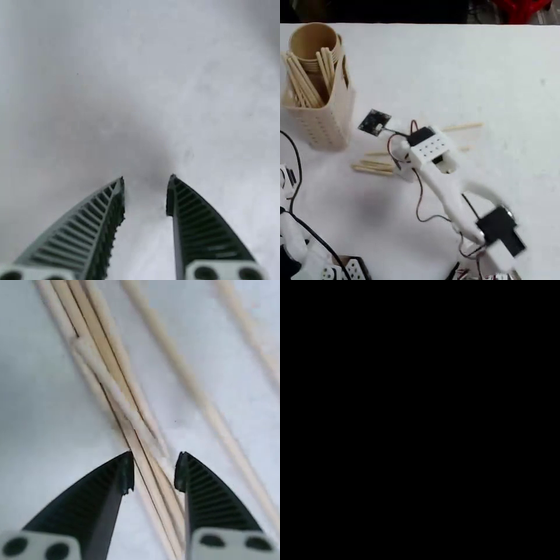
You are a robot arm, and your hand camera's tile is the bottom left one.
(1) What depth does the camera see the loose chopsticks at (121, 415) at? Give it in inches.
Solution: From where the picture was taken, the loose chopsticks at (121, 415) is about 5.9 inches away.
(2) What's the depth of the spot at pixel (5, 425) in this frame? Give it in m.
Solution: Looking through the camera, the spot at pixel (5, 425) is about 0.151 meters away.
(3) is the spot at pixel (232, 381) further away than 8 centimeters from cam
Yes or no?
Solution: Yes.
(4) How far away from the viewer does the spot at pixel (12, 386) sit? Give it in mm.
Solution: The spot at pixel (12, 386) is at a depth of 145 millimeters.
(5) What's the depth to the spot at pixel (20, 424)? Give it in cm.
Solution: From the viewpoint of this photo, the spot at pixel (20, 424) is 15.1 centimeters away.
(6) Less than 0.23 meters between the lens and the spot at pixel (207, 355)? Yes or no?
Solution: Yes.
